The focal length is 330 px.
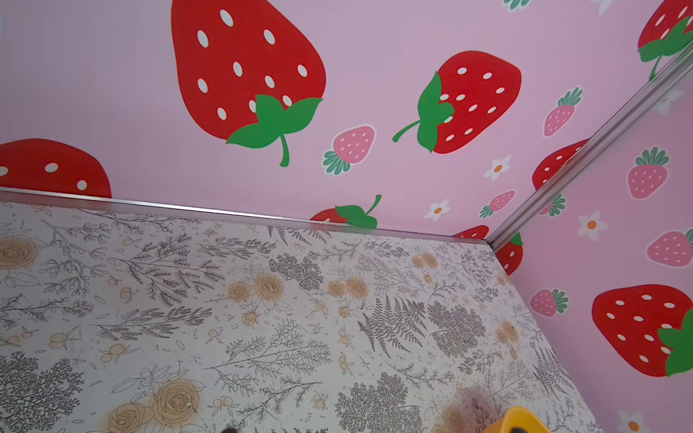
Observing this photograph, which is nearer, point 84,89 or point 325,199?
point 84,89

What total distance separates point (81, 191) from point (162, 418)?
29.8 cm

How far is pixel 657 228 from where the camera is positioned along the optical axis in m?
0.60

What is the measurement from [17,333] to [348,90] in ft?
1.41

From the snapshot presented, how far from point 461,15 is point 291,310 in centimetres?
43.2

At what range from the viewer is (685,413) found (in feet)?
1.72

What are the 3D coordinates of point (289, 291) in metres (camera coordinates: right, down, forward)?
(-0.082, 0.105, 0.479)

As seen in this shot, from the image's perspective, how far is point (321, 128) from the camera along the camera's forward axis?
50.1 cm

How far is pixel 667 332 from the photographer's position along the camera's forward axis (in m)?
0.56

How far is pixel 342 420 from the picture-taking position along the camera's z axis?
38.5 cm

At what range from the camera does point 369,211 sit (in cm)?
66.1

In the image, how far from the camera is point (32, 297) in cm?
34.7

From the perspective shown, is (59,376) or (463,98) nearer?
(59,376)

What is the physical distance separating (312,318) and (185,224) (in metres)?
0.21

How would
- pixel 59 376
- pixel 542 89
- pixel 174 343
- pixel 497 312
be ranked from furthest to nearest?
pixel 497 312 → pixel 542 89 → pixel 174 343 → pixel 59 376

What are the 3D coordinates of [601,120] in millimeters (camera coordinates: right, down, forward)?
(544, -190, 680)

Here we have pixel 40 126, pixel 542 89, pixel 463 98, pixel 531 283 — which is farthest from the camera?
pixel 531 283

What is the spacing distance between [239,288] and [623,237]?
76.1 centimetres

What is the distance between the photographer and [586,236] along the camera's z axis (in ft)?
2.34

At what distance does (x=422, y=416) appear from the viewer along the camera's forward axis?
17.07 inches

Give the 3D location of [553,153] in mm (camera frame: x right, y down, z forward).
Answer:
(464, -128, 715)

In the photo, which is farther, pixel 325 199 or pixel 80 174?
pixel 325 199

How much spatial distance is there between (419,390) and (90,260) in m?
0.44
